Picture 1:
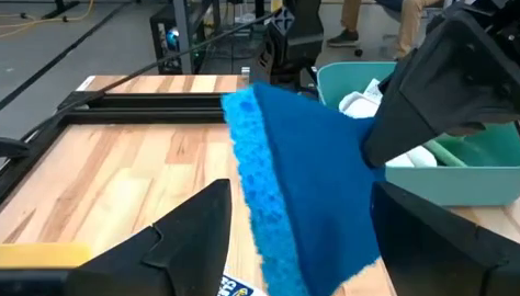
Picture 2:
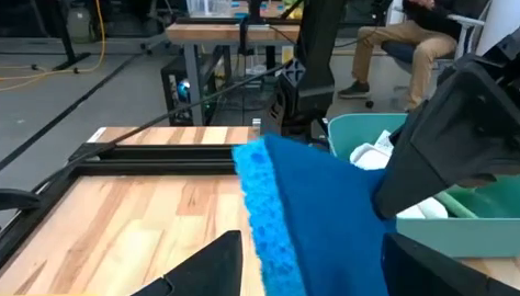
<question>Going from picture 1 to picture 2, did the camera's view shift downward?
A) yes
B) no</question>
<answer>B</answer>
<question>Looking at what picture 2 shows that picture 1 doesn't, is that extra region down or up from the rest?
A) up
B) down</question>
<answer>A</answer>
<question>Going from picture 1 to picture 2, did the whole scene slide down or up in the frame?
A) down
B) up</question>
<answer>A</answer>
